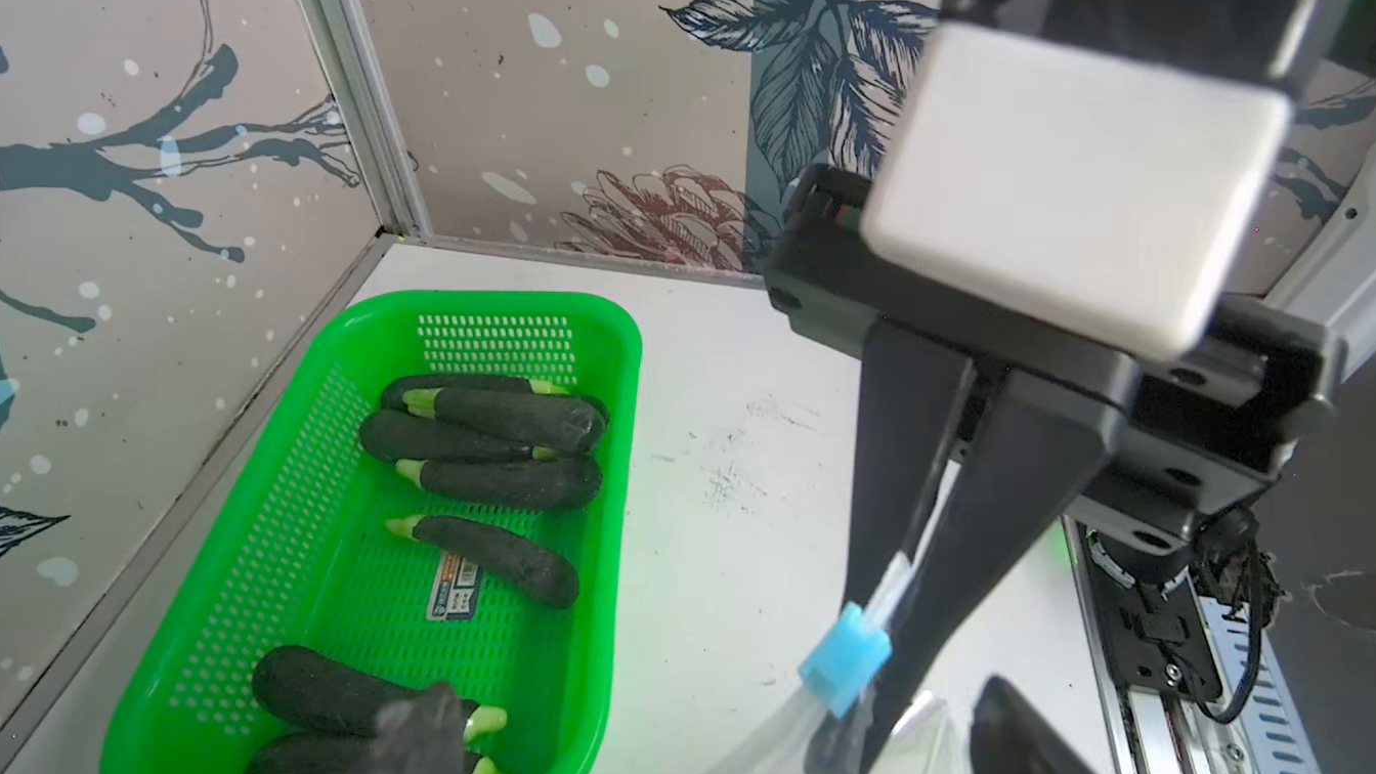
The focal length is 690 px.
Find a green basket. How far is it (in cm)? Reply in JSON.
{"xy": [305, 575], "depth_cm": 49.8}
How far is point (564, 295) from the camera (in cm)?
60.0
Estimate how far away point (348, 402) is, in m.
0.570
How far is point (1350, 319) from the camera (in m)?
0.370
